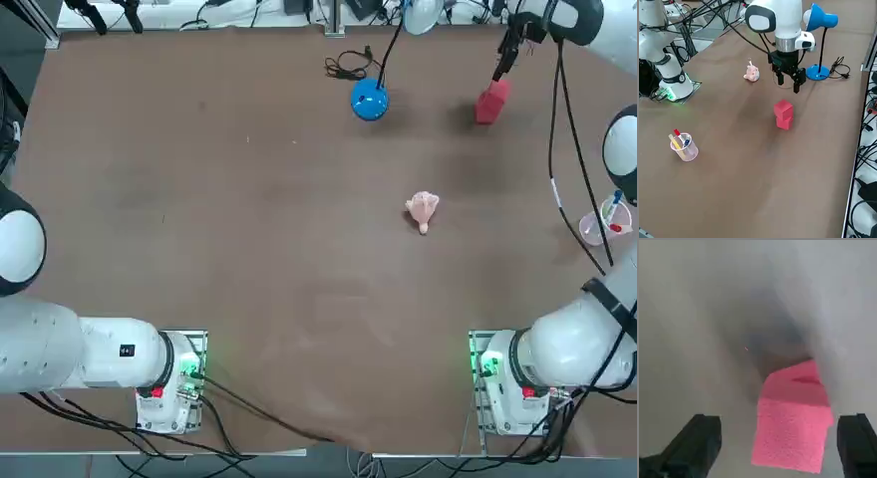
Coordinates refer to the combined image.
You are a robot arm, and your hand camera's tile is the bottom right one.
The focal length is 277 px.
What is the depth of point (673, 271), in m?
0.331
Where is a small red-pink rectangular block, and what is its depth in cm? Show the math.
Position in the image: (793, 421)
Edges: (757, 409), (833, 419)
Apparent size = √((833 − 757)² + (419 − 409)²) = 77 px
Physical size ≈ 6.3 cm
Distance from the camera = focal length × physical size ÷ apparent size = 277 × 6.3 ÷ 77 = 22.7 cm
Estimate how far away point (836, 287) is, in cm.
33.3
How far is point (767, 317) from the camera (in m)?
0.338
